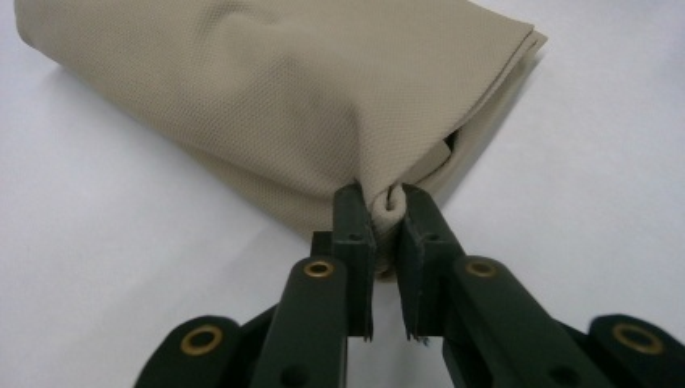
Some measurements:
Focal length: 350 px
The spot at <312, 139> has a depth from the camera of 9.9 cm.
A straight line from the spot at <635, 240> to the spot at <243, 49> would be 15.0 cm long.
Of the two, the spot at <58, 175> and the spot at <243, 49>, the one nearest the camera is the spot at <243, 49>.
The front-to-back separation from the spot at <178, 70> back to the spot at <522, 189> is 2.4 cm.
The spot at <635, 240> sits 12.4 cm from the camera.
